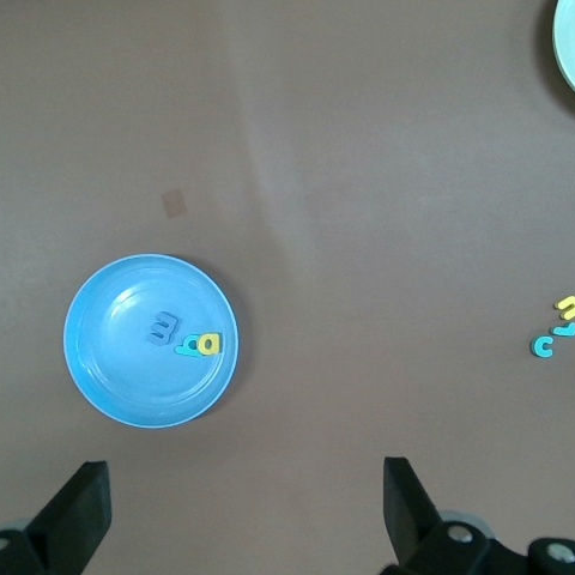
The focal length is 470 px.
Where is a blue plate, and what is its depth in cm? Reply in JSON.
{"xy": [150, 328], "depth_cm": 54.0}
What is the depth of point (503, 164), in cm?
52.9
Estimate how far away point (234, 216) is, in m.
0.54
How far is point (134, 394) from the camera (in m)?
0.54
